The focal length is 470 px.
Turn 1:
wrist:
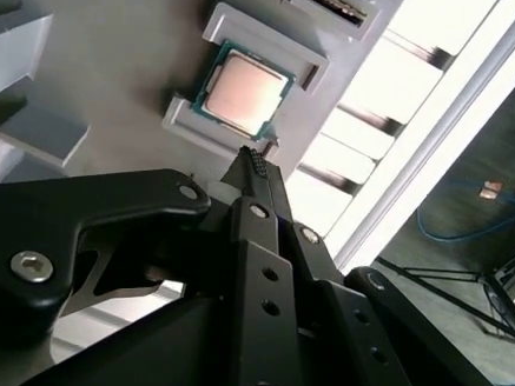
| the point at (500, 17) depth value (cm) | 23.1 |
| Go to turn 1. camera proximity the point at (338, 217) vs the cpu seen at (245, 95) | cpu seen at (245, 95) |
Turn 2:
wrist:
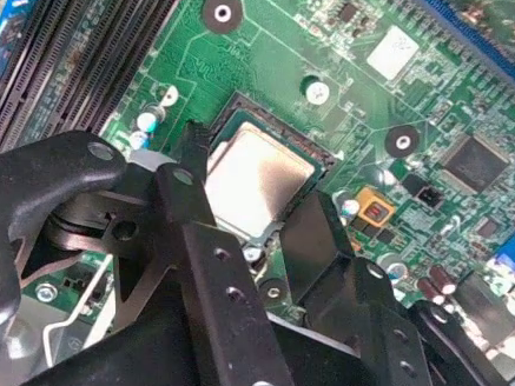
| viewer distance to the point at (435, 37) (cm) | 15.1 |
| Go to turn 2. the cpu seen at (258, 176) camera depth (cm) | 15.6 |
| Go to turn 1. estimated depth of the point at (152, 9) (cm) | 21.4 |
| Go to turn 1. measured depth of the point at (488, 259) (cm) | 136.5 |
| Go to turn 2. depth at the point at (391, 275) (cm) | 19.1 |
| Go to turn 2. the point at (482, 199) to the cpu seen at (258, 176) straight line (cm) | 8.9 |
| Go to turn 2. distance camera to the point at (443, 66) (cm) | 15.6 |
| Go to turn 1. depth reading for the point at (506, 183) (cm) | 125.6 |
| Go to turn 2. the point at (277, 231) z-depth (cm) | 17.2 |
